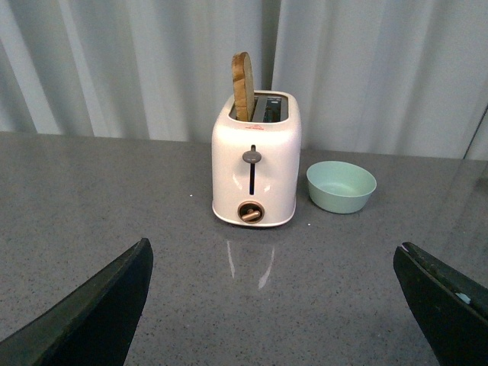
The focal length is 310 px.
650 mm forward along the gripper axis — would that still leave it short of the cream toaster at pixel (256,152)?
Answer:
No.
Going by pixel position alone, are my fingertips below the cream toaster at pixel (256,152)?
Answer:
Yes.
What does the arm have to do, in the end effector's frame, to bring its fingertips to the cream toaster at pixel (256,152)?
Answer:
Right by 8 mm / down by 84 mm / forward by 277 mm.
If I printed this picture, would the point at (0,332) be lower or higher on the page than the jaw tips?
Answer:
Lower.
